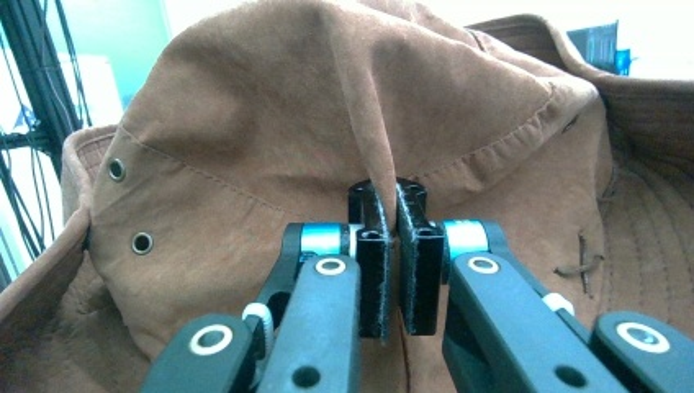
**How far from the camera would you say the spot at pixel x=213, y=333 is?**
2.2 inches.

